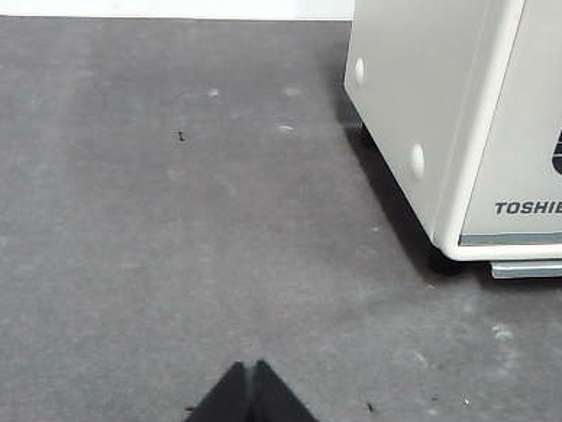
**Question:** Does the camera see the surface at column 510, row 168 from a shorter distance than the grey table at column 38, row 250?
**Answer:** yes

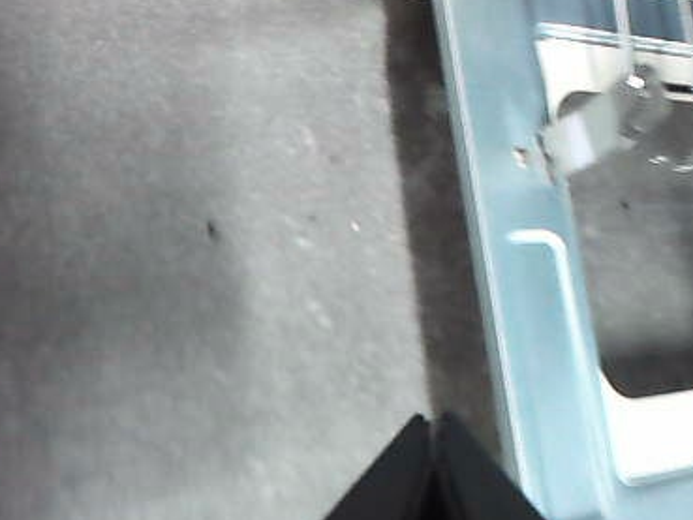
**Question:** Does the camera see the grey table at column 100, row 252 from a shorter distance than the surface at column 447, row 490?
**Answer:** no

